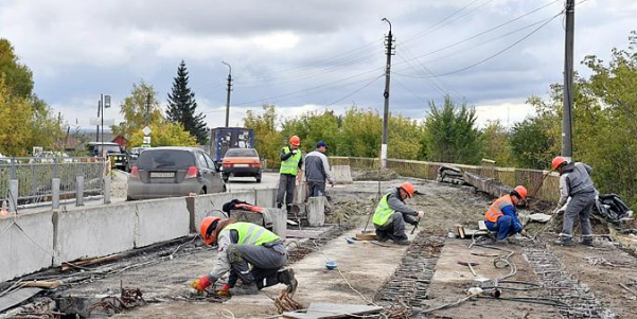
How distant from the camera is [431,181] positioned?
3493 cm

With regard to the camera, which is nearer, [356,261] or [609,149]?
[356,261]

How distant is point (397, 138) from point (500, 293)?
154ft

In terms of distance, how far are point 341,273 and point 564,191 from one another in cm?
643

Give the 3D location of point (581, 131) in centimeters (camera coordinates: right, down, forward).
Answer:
(789, -83, 2321)

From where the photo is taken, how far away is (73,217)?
35.0 feet

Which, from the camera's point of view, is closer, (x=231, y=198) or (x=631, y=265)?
(x=631, y=265)

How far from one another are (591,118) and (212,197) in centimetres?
1283

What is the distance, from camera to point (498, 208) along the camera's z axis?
48.8 ft

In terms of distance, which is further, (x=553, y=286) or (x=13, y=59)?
(x=13, y=59)

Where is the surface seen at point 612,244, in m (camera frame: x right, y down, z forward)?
(6.14, 1.77, 16.11)

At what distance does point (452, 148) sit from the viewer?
46.1 metres

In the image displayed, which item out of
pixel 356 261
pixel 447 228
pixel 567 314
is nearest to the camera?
pixel 567 314

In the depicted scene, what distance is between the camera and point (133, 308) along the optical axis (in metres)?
7.77

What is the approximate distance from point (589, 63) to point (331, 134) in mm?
43926

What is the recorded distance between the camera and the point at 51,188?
60.2 feet

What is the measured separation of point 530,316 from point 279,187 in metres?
10.4

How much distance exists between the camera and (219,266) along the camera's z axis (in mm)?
8212

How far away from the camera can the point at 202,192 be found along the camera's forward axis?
17863 millimetres

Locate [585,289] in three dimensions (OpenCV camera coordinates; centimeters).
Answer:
(348, 170, 1001)

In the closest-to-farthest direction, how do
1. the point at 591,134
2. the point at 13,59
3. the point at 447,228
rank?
the point at 447,228, the point at 591,134, the point at 13,59

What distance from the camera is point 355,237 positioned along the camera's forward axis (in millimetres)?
15284

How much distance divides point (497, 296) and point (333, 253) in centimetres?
430
